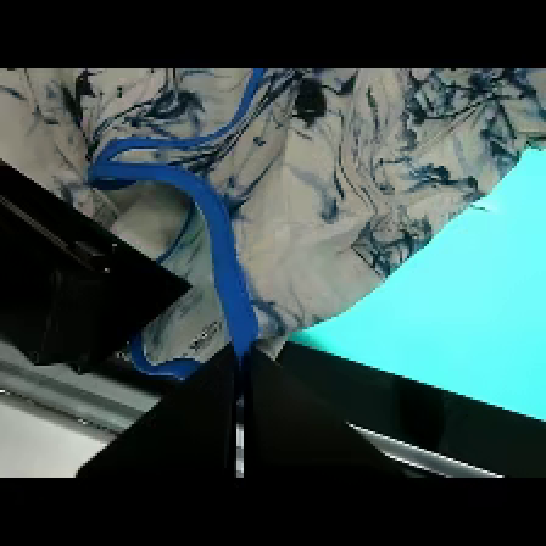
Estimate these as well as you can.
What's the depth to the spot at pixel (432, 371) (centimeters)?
About 34.7cm from the camera.

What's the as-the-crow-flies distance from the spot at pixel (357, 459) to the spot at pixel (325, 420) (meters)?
That's roughly 0.014m.

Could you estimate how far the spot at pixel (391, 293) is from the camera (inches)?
Depth: 13.8in.

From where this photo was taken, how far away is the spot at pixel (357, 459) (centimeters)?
9.7cm from the camera.

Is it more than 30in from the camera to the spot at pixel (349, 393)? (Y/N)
N

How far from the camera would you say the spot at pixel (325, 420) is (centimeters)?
It's roughly 11.0cm from the lens.

